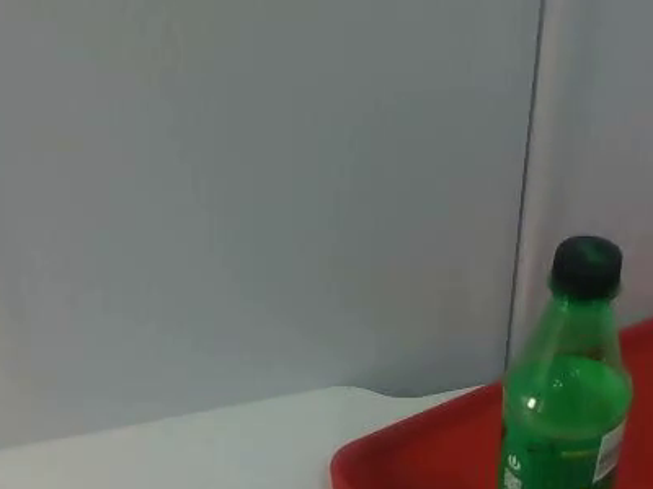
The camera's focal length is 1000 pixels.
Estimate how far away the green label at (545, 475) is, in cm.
49.6
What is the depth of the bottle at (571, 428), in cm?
47.1
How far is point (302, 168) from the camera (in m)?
0.60
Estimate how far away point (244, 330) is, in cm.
68.0
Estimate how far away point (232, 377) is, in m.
0.71
